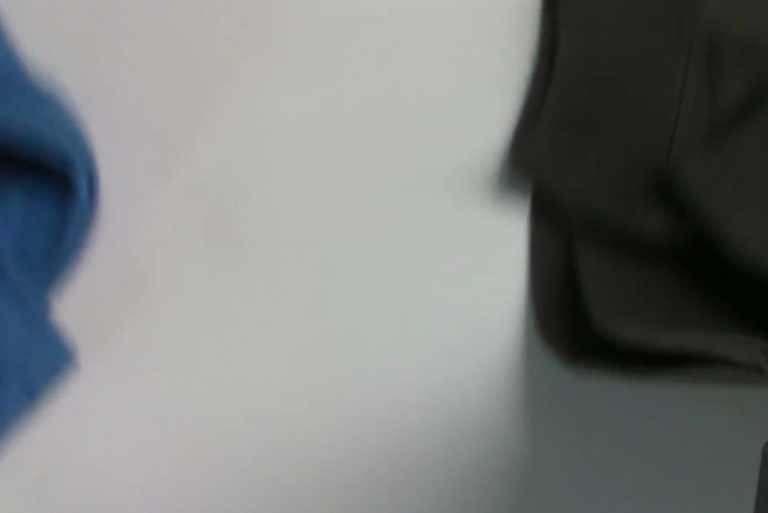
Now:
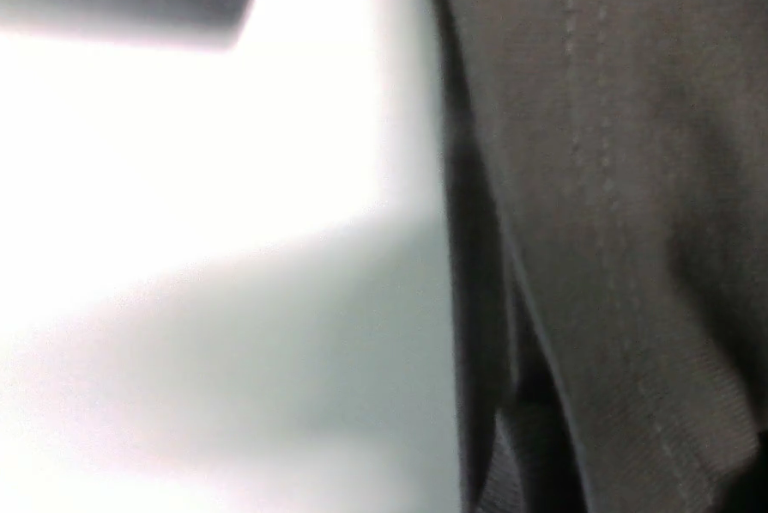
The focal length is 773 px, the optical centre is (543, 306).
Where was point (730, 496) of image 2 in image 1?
on the gripper
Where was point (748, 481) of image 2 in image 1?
on the gripper
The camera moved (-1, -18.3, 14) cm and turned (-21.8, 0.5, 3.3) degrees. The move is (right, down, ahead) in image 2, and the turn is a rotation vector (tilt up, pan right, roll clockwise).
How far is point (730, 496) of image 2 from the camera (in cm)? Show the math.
In image 1: it moves with the camera, so can't triangulate
Depth ≈ 9.0 cm
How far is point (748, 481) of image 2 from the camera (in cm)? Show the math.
In image 1: it moves with the camera, so can't triangulate
Depth ≈ 9.4 cm
